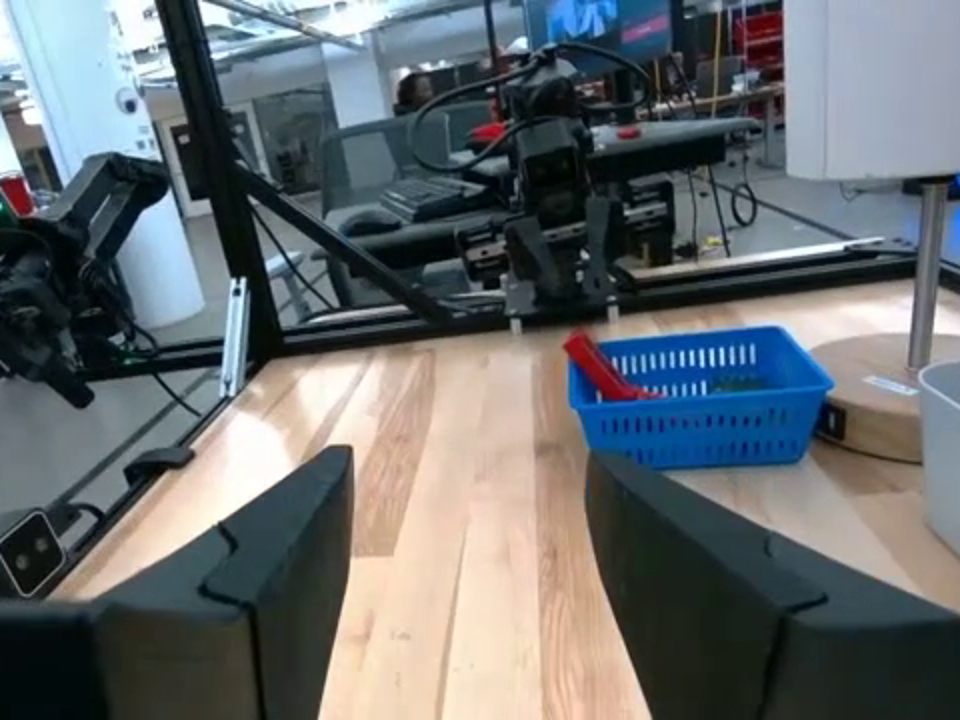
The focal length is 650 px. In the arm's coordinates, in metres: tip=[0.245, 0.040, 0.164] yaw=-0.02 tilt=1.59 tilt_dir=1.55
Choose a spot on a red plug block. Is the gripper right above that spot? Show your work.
Red plug block: at (585, 353)
Where the gripper would land: below the picture
Gap right in the picture ≈ 0.096 m
Gap up in the picture ≈ 0.354 m
Picture right, in the arm's axes = (cos(yaw), sin(yaw)) = (cos(-0.02), sin(-0.02)) = (1.000, -0.020)
Picture up, in the arm's axes = (-sin(yaw), cos(yaw)) = (0.020, 1.000)
Move = gap right * picture right + gap up * picture up = 0.096 * (1.000, -0.020) + 0.354 * (0.020, 1.000) = (0.103, 0.352) m
Goal = tip + move = (0.245, 0.040) + (0.103, 0.352) = (0.348, 0.392) m
Length of the move = sqrt(0.103^2 + 0.352^2) = 0.367 m
Lined up (within 0.02 m)? 0.367 >= 0.02, so no
